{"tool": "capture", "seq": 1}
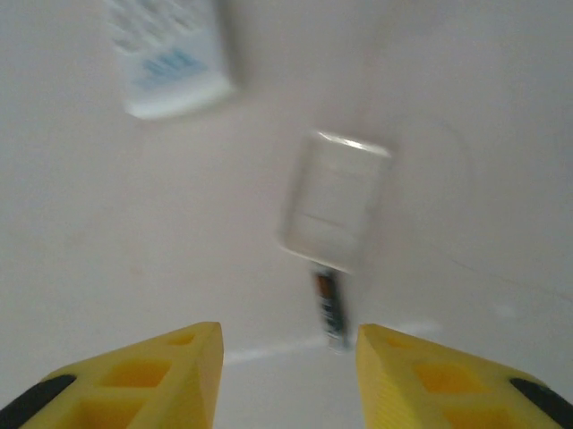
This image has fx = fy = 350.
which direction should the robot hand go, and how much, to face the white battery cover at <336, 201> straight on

right 0.021m, up 0.007m

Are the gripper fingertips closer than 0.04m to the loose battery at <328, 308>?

no

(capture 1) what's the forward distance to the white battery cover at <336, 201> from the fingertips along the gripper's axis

0.075m

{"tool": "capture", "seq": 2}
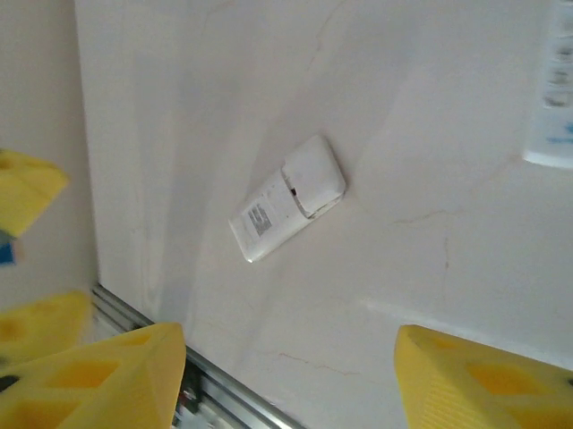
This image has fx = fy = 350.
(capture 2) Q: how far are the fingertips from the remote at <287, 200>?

0.207m

